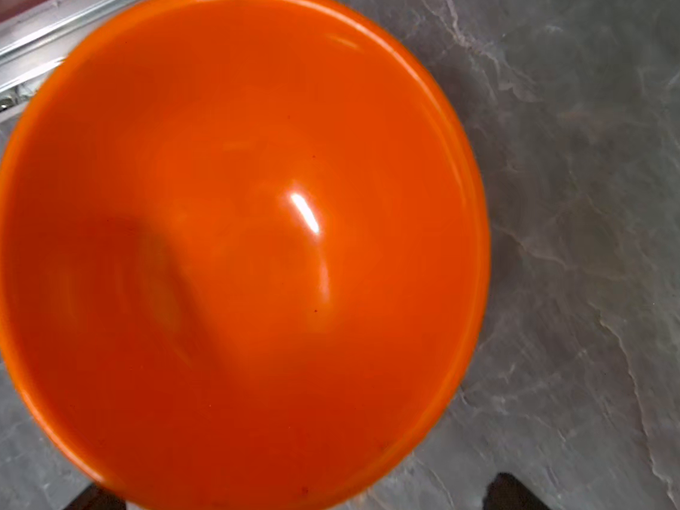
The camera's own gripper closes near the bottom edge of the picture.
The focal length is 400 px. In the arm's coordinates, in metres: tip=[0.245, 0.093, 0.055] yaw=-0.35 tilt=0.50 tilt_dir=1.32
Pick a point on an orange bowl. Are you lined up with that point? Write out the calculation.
Orange bowl: pixel (241, 236)
Going straight down, the gripper lands at: (303, 495)
Gap right in the picture ≈ -0.022 m
Gap up in the picture ≈ 0.061 m
Picture right, in the arm's axes = (cos(yaw), sin(yaw)) = (cos(-0.35), sin(-0.35)) = (0.939, -0.343)
Picture up, in the arm's axes = (-sin(yaw), cos(yaw)) = (0.343, 0.939)
Move = gap right * picture right + gap up * picture up = -0.022 * (0.939, -0.343) + 0.061 * (0.343, 0.939) = (0.000, 0.065) m
Goal = tip + move = (0.245, 0.093) + (0.000, 0.065) = (0.245, 0.158) m
Length of the move = sqrt(0.000^2 + 0.065^2) = 0.065 m
Lined up (within 0.02 m)? 0.065 >= 0.02, so no
